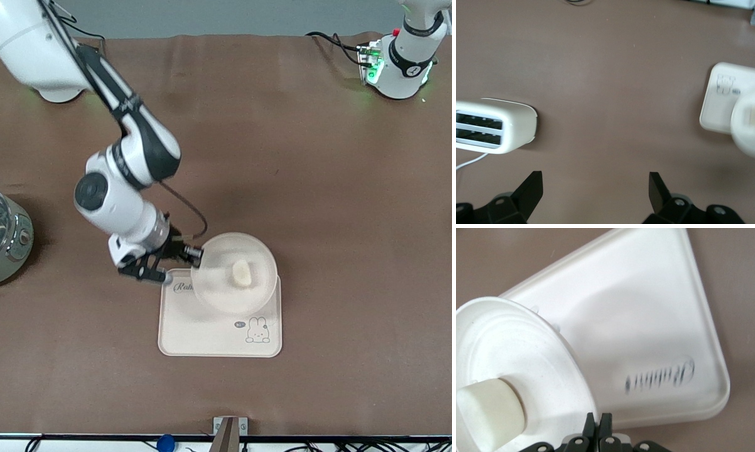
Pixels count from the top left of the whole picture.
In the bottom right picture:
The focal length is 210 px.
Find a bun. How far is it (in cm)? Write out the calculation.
Position in the image: (491, 413)
Opposite edges: (478, 382), (507, 442)
Size in pixels = √((507 - 478)² + (442 - 382)²) = 67 px
Actual size ≈ 6.5 cm
Depth = focal length · actual size / size in pixels = 210 · 6.5 / 67 = 20.4 cm
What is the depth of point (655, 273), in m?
0.232
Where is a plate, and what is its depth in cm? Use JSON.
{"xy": [504, 352], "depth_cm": 20.4}
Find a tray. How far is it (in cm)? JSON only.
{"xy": [643, 332], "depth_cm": 24.6}
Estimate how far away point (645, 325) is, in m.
0.244
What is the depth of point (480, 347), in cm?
21.6
